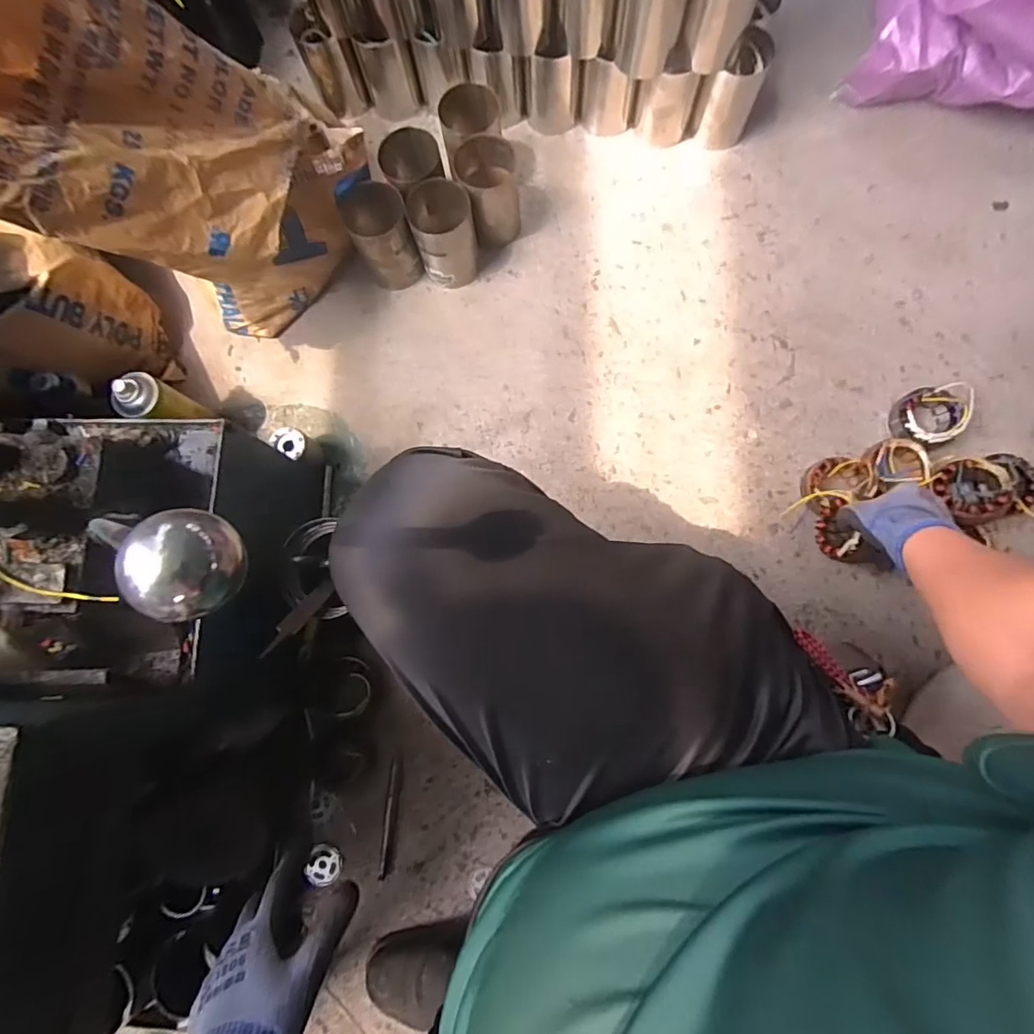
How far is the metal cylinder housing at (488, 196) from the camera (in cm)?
84.1
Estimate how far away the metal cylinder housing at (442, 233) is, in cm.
83.7
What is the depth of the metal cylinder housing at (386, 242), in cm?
83.9
